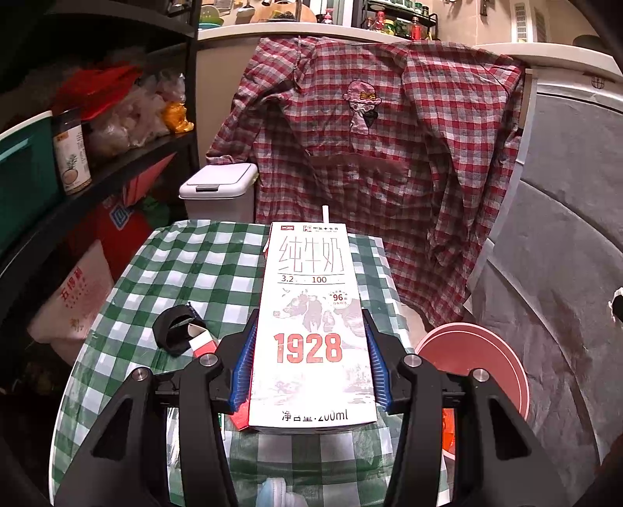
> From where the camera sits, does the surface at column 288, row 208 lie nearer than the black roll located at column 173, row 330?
no
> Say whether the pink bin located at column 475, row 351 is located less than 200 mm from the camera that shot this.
no
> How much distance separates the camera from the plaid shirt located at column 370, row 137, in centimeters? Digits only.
57.5
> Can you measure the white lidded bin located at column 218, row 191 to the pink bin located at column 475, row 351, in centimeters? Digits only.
67.4
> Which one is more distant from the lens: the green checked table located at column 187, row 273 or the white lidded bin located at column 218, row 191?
white lidded bin
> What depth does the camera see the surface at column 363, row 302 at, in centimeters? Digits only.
33.5
